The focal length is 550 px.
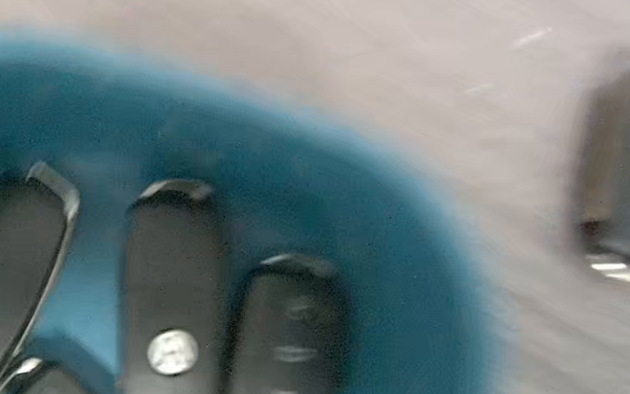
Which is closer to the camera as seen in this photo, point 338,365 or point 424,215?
point 424,215

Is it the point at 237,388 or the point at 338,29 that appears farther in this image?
the point at 338,29

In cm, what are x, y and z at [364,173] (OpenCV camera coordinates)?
(1.0, -0.5, 15.1)

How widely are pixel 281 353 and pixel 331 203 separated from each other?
0.151ft

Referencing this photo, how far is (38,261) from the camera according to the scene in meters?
0.15

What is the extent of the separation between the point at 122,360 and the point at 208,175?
61 millimetres

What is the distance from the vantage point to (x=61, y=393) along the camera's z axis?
0.15 meters

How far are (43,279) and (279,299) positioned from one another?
74 mm

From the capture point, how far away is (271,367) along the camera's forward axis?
0.17 metres

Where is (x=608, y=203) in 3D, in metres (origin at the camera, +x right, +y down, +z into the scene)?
(0.092, 0.002, 0.224)

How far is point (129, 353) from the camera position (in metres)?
0.16

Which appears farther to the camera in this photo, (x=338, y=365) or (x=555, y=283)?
(x=555, y=283)

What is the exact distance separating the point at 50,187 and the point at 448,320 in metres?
0.12

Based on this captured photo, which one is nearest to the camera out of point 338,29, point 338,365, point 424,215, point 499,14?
point 424,215

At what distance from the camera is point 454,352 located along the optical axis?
0.15 meters

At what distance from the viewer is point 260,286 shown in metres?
0.18

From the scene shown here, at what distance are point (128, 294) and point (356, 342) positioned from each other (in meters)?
0.07

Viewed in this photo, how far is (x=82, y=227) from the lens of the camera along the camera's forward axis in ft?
0.57

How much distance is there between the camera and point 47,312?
0.546 feet

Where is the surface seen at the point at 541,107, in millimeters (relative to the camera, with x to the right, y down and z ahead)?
(78, -31, 239)

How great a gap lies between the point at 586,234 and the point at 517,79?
0.06m

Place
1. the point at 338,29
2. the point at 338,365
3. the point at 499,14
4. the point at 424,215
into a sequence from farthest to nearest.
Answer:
the point at 499,14, the point at 338,29, the point at 338,365, the point at 424,215

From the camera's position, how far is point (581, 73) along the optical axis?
0.806 feet
